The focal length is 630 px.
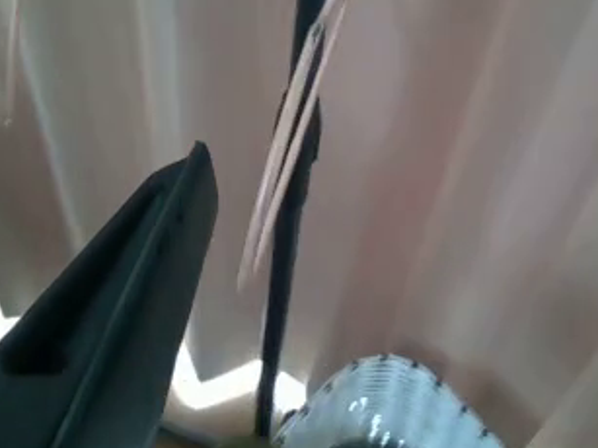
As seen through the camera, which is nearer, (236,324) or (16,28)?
(16,28)

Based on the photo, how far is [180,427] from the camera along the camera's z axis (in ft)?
3.56

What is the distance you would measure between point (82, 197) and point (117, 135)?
0.17 meters

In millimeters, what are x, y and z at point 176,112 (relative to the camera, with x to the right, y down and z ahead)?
(-139, -131, 764)

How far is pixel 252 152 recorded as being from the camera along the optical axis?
0.79 meters

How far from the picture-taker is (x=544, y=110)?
0.63m

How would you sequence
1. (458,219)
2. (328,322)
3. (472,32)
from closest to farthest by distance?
(472,32)
(458,219)
(328,322)

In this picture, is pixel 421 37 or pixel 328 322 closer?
pixel 421 37

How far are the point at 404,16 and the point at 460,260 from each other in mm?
363

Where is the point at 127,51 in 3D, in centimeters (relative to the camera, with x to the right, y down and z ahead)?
(-17.7, -18.3, 69.8)

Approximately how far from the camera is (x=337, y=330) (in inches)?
40.01

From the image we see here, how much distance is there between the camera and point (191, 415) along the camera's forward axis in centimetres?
108.8

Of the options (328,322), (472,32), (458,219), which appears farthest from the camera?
(328,322)

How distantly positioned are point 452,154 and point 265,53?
0.23m

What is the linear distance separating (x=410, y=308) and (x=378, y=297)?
5.0cm

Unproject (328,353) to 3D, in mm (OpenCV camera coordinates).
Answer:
(53, 218, 1077)

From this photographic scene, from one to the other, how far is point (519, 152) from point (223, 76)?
13.31 inches

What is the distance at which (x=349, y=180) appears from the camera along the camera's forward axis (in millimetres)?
774

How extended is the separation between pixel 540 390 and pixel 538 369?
2.35 inches

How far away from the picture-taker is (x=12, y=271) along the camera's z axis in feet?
3.65

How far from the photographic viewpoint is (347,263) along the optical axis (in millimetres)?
890

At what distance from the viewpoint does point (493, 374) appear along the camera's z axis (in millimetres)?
1004
